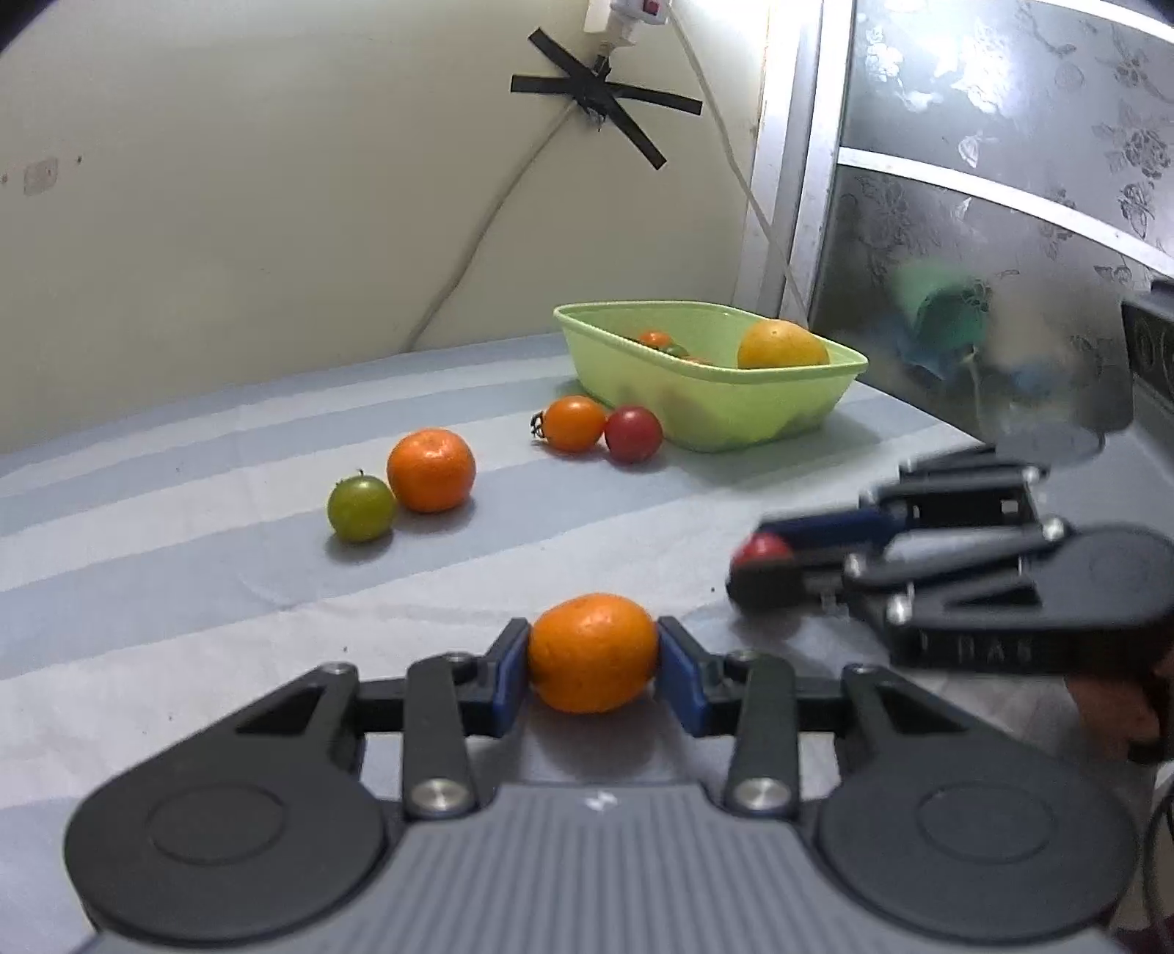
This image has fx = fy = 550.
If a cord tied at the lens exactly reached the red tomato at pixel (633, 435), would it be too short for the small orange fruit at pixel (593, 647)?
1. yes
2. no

2

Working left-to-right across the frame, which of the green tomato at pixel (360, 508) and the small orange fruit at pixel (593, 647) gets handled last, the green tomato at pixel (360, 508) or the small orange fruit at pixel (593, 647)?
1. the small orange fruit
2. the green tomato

1

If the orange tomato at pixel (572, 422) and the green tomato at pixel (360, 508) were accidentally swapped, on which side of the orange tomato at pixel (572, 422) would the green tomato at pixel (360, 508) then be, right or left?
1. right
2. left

1

